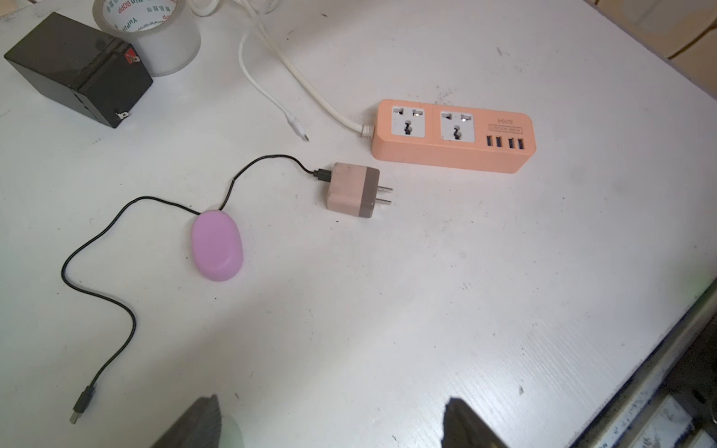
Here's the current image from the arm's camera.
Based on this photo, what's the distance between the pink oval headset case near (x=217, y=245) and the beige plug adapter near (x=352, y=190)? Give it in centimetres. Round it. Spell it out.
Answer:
thirteen centimetres
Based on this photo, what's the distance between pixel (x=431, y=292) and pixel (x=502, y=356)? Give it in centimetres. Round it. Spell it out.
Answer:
eight centimetres
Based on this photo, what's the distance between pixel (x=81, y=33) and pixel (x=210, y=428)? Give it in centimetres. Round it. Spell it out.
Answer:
thirty-nine centimetres
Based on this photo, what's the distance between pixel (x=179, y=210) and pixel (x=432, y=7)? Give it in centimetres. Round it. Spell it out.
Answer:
forty centimetres
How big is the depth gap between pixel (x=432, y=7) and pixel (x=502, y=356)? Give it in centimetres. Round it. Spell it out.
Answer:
sixteen centimetres
